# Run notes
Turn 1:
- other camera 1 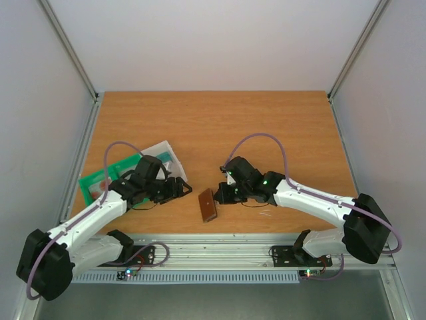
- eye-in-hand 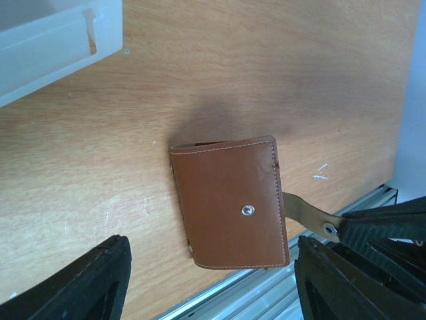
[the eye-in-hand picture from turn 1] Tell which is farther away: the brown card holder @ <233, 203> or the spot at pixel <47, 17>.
The brown card holder @ <233, 203>

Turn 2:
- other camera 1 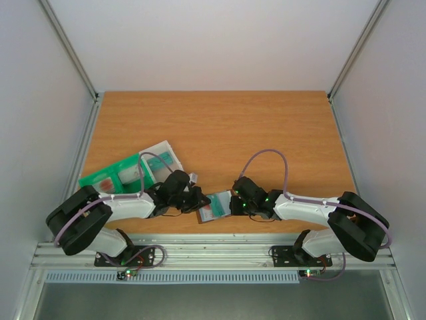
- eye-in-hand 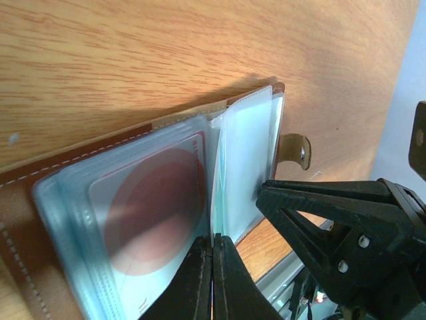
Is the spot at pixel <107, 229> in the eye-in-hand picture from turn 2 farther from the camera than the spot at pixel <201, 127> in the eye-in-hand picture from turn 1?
No

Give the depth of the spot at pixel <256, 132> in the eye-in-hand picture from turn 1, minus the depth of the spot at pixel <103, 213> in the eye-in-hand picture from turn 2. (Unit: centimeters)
17.1 cm

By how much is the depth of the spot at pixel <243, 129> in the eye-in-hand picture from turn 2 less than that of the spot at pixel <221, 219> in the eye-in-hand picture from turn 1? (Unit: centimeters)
5.3 cm

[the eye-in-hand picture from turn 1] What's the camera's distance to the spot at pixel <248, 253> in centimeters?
19.7 cm

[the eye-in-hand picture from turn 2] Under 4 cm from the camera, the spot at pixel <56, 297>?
No

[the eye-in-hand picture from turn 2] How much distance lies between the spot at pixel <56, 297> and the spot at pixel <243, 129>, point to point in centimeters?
10.6 cm

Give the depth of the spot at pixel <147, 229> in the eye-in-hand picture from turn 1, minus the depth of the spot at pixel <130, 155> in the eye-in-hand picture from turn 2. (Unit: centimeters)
10.2 cm

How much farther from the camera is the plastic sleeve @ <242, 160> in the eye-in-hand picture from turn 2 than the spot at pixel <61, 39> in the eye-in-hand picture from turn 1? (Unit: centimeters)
4.3 cm

